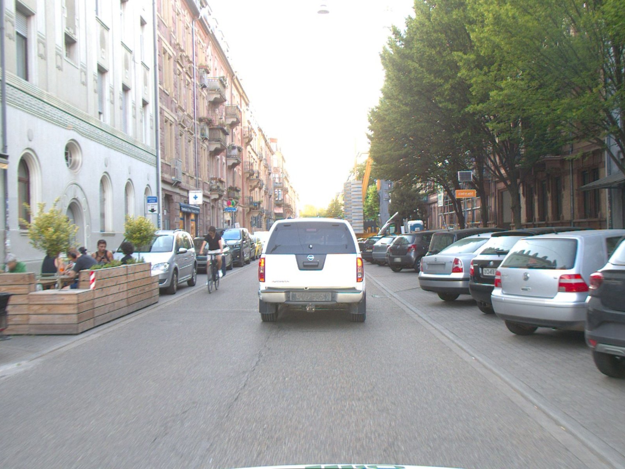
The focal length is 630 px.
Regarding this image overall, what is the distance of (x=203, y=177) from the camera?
141 feet

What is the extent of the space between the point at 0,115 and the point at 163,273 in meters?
5.43

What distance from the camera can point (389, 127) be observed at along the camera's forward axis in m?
32.6

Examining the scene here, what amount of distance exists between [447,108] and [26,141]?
16711 millimetres

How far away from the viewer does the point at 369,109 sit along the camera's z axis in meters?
33.1

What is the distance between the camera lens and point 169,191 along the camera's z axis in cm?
3262

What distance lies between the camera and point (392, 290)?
1774 cm

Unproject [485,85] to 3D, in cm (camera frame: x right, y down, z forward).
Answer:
(547, -448, 1985)

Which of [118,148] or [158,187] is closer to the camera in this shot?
[118,148]

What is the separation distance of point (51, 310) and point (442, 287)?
25.0ft

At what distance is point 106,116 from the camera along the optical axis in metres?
24.1

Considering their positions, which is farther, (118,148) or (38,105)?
(118,148)

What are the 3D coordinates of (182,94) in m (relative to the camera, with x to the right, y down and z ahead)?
(-7.72, -7.94, 37.60)

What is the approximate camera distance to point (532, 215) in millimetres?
36071

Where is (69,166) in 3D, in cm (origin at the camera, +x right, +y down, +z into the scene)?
(-774, -205, 2020)

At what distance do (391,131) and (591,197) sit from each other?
9904 millimetres

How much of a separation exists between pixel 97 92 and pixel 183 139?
14985 mm

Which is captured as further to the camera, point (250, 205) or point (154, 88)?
point (250, 205)

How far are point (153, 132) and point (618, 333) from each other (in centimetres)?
2730

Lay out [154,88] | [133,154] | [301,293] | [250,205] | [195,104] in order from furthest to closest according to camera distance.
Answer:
[250,205] > [195,104] > [154,88] > [133,154] > [301,293]

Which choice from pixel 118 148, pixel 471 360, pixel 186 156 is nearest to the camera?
pixel 471 360

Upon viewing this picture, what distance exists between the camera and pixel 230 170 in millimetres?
57590

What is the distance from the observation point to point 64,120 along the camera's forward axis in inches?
770
